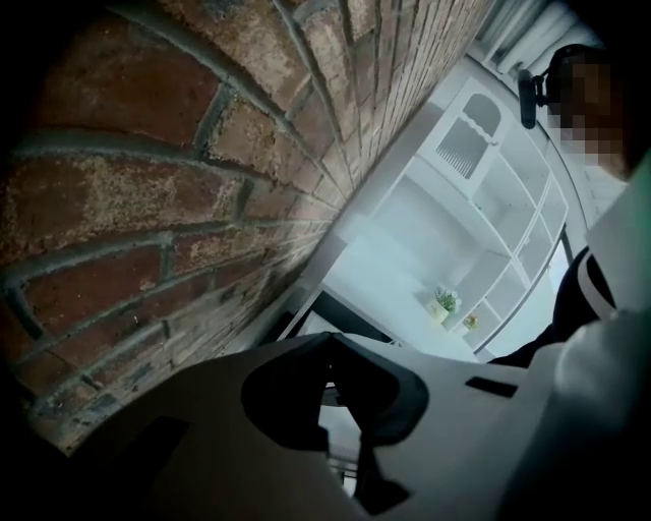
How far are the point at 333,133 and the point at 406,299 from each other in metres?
0.68

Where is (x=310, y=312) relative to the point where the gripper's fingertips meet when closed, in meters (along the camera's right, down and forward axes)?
(-0.053, 0.091, 0.297)

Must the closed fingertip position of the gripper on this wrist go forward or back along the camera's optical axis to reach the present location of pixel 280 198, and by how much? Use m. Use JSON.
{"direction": "forward", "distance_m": 0.099}

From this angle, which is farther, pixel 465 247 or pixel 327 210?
pixel 465 247

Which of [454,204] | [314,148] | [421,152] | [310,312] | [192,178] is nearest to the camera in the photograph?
[192,178]

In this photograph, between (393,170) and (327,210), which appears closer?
(327,210)

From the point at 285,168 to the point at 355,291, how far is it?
1.045ft

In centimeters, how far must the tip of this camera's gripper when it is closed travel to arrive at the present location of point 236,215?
15.3

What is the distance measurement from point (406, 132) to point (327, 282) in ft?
3.31

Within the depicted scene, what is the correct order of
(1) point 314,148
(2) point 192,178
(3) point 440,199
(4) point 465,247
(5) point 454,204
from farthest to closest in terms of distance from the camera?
1. (4) point 465,247
2. (3) point 440,199
3. (5) point 454,204
4. (1) point 314,148
5. (2) point 192,178

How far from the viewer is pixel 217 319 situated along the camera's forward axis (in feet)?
0.85

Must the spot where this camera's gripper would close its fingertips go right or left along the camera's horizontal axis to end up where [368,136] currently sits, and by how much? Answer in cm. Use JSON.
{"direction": "right", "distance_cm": 10.1}

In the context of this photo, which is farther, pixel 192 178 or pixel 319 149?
pixel 319 149

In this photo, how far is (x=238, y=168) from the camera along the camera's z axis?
0.11 metres

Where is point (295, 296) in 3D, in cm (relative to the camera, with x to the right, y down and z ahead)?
(-20.9, 23.9, 98.2)

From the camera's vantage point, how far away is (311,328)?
36.7 centimetres

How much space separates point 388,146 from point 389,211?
34.5 centimetres

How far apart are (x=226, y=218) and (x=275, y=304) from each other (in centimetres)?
69.5

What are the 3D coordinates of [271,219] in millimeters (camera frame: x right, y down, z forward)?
(-86, -63, 224)

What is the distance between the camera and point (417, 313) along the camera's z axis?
0.57 meters

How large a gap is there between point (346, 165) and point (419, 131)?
0.80 metres

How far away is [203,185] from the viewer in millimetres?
92

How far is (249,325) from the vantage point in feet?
1.86

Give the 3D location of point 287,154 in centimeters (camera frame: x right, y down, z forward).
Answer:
(-4.6, -12.2, 15.2)

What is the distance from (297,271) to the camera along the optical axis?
791 mm

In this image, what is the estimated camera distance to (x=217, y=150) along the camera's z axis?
82 millimetres

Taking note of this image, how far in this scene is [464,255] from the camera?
75.5cm
